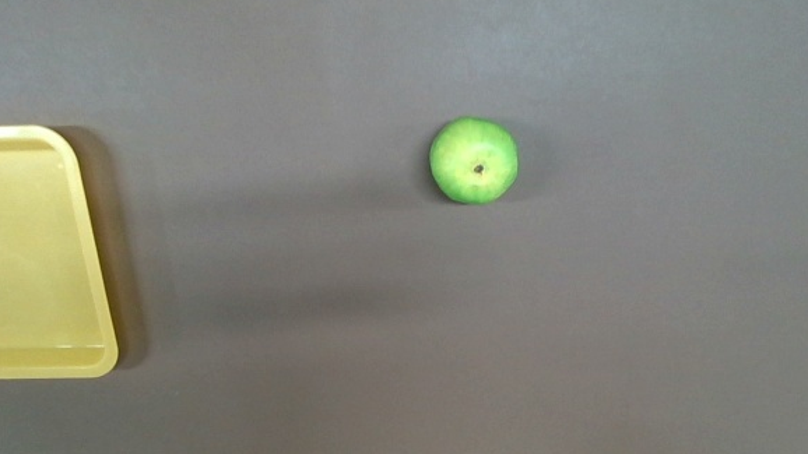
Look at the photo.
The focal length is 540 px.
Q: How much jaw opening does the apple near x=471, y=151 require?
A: 7.3 cm
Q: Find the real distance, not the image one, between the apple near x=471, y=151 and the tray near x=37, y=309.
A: 49.9 cm
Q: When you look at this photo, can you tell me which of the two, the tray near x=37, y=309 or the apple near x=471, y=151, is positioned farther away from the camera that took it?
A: the tray
